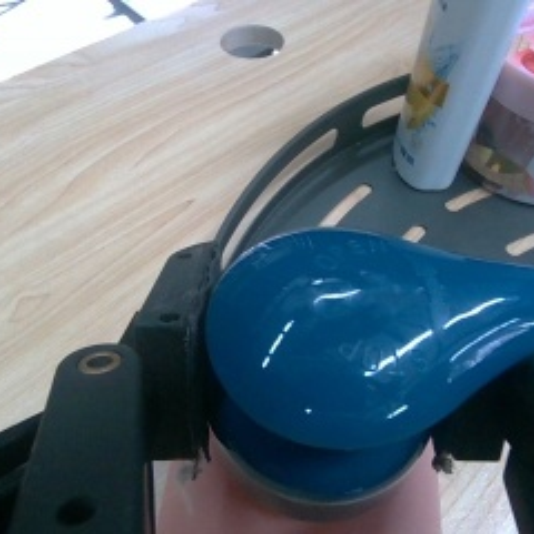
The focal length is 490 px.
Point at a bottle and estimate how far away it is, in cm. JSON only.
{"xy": [470, 32], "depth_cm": 20.5}
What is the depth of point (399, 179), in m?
0.28
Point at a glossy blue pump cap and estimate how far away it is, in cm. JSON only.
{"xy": [368, 325], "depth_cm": 7.0}
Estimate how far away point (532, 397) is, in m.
0.07
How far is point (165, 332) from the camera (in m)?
0.07
